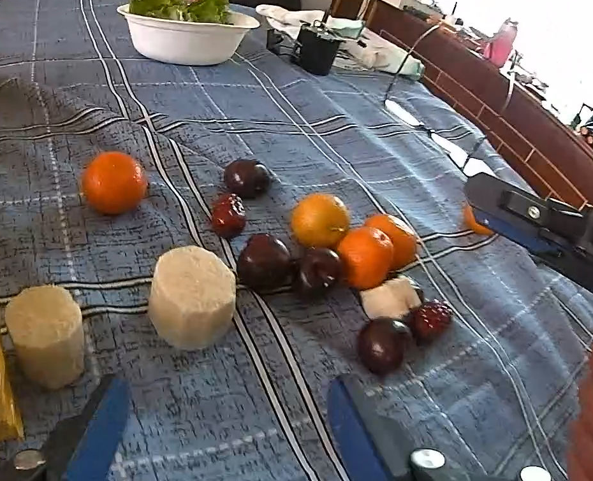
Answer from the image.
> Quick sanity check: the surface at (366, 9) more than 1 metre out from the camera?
yep
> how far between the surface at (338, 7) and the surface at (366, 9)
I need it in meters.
0.200
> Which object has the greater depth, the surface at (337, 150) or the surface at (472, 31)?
surface at (472, 31)
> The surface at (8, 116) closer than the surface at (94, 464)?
nope
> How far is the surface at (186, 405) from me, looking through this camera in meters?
0.141
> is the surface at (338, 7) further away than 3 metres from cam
nope
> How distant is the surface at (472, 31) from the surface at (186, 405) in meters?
1.481
